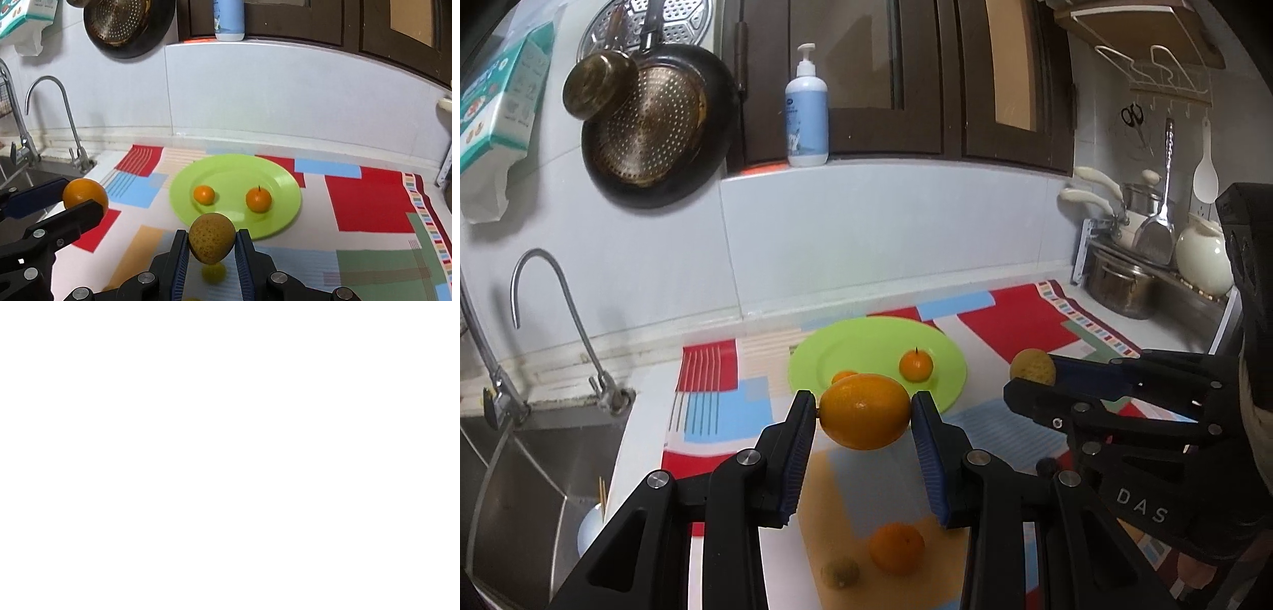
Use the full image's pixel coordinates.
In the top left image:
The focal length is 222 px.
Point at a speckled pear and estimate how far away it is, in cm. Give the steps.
Position in the image: (210, 236)
Opposite edges: (193, 255), (229, 219)
Apparent size = sqrt((229 - 193)**2 + (255 - 219)**2) = 51 px
Physical size ~ 2.7 cm
Distance from the camera = focal length * physical size / apparent size = 222 * 2.7 / 51 = 11.8 cm
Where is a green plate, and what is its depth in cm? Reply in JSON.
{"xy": [280, 181], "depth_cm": 38.4}
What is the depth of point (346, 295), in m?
0.061
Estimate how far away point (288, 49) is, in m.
0.339
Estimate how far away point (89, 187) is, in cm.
12.7
